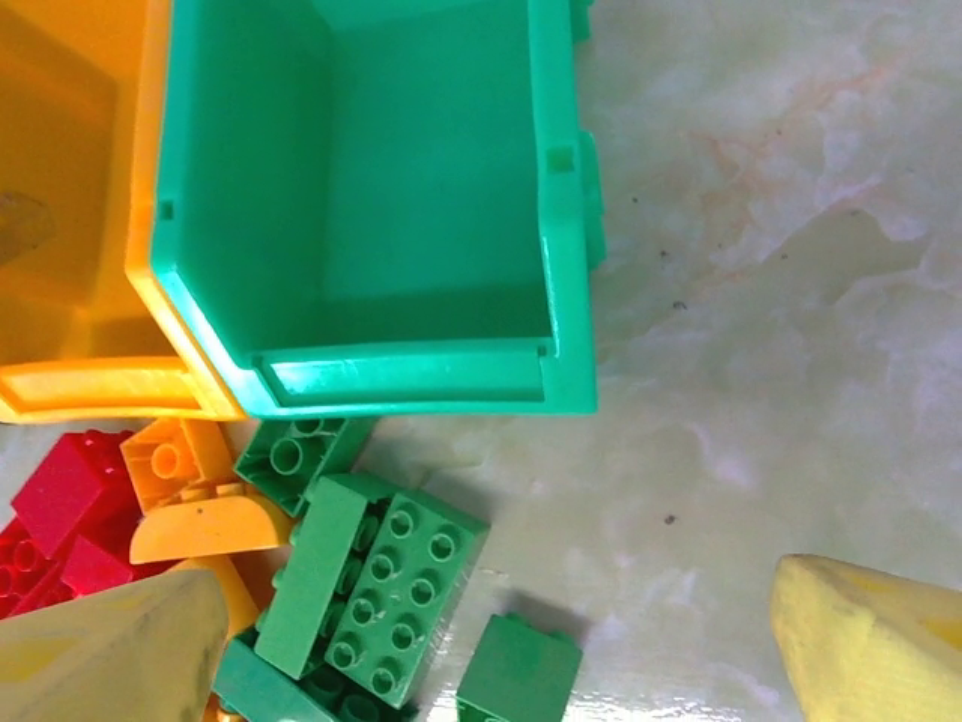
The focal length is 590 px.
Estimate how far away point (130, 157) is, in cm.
27.7
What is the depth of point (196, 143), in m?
0.17
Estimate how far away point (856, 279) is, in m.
0.19
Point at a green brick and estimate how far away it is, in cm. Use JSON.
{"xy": [429, 542], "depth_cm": 19.1}
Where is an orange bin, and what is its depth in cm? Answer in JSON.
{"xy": [95, 342], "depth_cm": 26.4}
